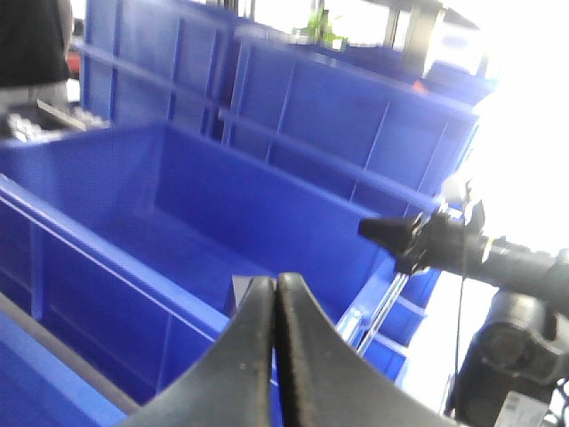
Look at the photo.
What's the distance to pixel column 45, row 266 from the camera position? Round it. Spell it out.
=> Fifty centimetres
When you look at this picture and think about how far things are from the camera, which would you say is nearer, pixel column 228, row 339 or pixel column 104, row 100?
=> Pixel column 228, row 339
Which lies at the greater depth: pixel column 343, row 79 or pixel column 194, row 293?
=> Pixel column 343, row 79
From pixel column 343, row 79, how far is pixel column 146, row 383? Round it. Spell it out.
=> Fifty-six centimetres
the depth at pixel column 146, row 383? Round it. Spell it out.
=> Forty-six centimetres
the depth at pixel column 568, row 293? Round it. Spell it out.
=> Forty-two centimetres
How long would a straight line from pixel column 228, row 339 to pixel column 568, row 293 be? Round it. Spell it out.
=> Forty-four centimetres
